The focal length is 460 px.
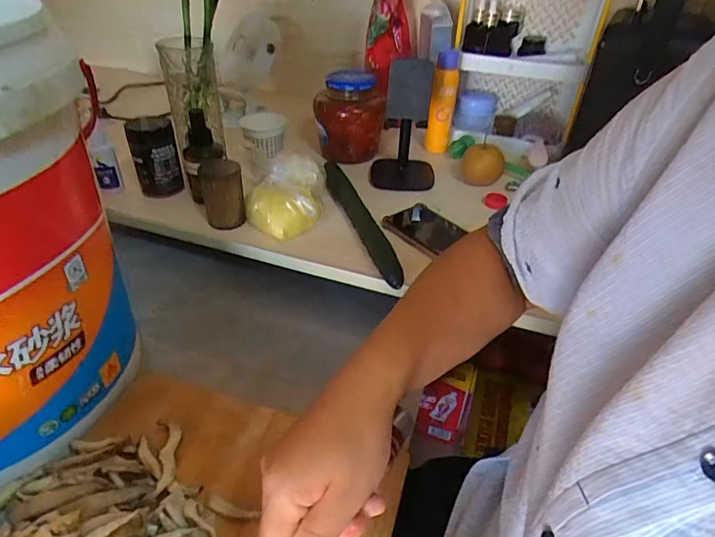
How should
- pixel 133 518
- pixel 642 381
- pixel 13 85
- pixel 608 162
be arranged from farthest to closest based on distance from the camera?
pixel 133 518
pixel 13 85
pixel 608 162
pixel 642 381

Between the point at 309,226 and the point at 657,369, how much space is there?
1.642 feet

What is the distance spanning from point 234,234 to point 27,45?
34.9 cm

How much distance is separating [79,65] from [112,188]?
37.5 cm

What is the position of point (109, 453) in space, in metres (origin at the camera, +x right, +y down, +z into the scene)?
(-0.216, 0.161, 0.401)

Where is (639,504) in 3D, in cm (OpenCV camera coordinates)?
(11.1, 9.3, 18.1)

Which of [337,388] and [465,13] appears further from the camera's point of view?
[465,13]

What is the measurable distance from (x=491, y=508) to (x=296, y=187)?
1.476ft

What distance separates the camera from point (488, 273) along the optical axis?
13.99 inches

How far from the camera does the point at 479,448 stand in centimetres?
86.4

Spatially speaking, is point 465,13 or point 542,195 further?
point 465,13

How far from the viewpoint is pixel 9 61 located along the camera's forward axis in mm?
283

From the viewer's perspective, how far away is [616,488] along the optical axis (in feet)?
0.606

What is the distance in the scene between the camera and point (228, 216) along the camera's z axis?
2.210 feet

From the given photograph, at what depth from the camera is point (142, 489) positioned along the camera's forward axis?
37.1 centimetres

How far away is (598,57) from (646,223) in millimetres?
588

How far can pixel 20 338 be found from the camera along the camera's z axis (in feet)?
1.138

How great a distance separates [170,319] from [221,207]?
0.568 feet

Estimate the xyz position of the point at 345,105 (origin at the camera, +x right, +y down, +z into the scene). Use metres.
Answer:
(-0.020, -0.269, 0.759)

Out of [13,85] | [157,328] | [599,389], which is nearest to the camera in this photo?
[599,389]

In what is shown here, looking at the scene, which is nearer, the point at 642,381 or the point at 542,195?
the point at 642,381

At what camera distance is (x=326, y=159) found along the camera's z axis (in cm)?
80.9

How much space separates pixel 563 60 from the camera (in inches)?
32.85
